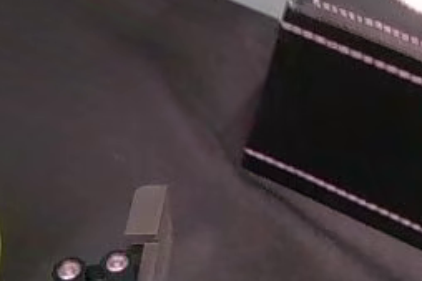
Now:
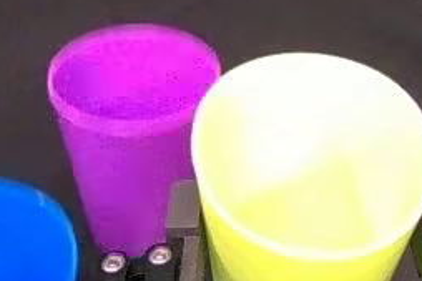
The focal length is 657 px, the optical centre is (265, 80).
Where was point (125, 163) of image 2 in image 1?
out of view
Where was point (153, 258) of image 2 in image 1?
on the gripper
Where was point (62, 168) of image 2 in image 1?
out of view
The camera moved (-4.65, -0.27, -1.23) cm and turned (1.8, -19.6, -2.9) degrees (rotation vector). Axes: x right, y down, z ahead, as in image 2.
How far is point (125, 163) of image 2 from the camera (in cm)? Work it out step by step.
Same point in image 1: out of view, so can't triangulate
Depth ≈ 23.1 cm
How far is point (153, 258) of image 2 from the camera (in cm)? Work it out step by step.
Same point in image 1: it moves with the camera, so can't triangulate
Depth ≈ 16.1 cm
